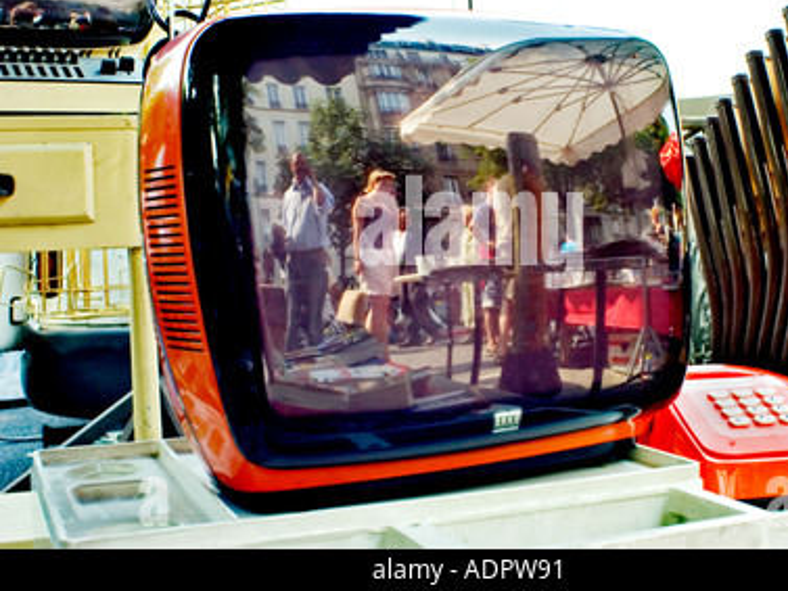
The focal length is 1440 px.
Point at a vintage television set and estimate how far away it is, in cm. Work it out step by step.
Pixel: (442, 163)
Edge pixels: (149, 251), (684, 243)
Span in pixels = sqrt((684 - 149)^2 + (251 - 243)^2) = 535 px
Real span ≈ 43.2 cm
Distance from the camera = focal length * real span / span in pixels = 1440 * 43.2 / 535 = 116.3 cm
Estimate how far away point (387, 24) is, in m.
1.161
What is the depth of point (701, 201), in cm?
181.4
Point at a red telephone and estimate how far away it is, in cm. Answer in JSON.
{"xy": [759, 437], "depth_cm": 134.9}
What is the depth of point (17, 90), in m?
1.480
